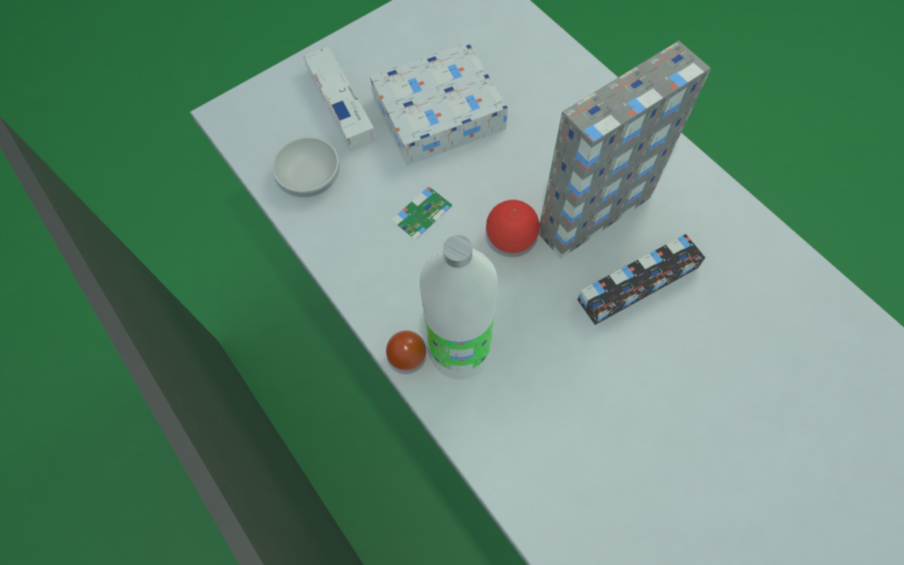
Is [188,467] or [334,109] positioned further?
[334,109]

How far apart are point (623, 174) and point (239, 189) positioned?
1.427m

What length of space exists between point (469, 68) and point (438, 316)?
54.1 cm

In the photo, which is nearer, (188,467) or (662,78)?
(188,467)

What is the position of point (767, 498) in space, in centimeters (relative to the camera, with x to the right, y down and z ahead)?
(40.9, 28.0, 86.3)

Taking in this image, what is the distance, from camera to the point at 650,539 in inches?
33.24

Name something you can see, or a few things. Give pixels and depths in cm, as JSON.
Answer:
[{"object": "bottle", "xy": [459, 308], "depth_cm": 72.0}, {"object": "ball", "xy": [406, 350], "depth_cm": 90.0}]

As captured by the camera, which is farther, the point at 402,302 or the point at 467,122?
the point at 467,122

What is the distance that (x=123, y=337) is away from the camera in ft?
2.643

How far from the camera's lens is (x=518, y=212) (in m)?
0.967

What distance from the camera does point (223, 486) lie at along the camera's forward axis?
0.753m

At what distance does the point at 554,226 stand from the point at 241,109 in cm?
58.9

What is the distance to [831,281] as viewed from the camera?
0.992 metres

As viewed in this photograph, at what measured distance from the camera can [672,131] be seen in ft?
2.908

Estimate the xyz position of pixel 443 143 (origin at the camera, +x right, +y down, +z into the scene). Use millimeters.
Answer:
(-13, -226, 1084)

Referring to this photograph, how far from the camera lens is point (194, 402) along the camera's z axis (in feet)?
3.009

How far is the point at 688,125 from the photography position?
208.6cm

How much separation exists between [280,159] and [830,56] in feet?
6.452
